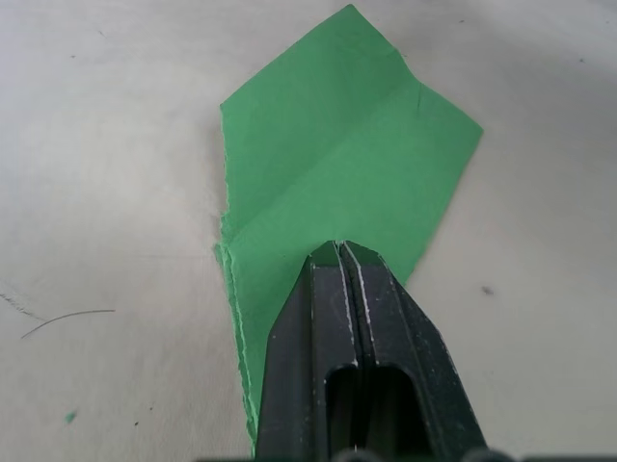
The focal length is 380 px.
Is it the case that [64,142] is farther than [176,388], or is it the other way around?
[64,142]

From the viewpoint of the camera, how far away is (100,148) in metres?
0.12

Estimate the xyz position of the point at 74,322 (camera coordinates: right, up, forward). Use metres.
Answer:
(-0.058, -0.023, 0.092)

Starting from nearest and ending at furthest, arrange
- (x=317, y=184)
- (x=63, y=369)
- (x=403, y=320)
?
1. (x=403, y=320)
2. (x=63, y=369)
3. (x=317, y=184)

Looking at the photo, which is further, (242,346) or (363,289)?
(242,346)

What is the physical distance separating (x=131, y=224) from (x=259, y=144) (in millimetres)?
43

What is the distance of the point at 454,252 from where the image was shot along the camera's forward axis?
0.378 feet

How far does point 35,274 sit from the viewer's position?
9.6cm

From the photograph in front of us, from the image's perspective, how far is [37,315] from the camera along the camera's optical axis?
0.09 m

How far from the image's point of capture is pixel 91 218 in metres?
0.11

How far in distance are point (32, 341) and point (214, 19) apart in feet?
0.44

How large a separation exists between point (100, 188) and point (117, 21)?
0.269 feet

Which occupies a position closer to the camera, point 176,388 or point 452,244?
point 176,388

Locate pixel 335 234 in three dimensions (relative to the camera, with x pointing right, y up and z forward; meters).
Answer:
(0.008, -0.001, 0.108)

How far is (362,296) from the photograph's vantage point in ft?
0.22

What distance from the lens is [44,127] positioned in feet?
0.39

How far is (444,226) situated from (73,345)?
107 millimetres

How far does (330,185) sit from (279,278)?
34 mm

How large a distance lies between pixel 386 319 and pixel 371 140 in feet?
0.25

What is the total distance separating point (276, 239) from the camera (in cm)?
10.3

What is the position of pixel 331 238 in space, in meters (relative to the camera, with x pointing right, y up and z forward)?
(0.006, -0.002, 0.107)

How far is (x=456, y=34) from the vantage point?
179 millimetres

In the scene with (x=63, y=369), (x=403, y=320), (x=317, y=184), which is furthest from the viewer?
(x=317, y=184)
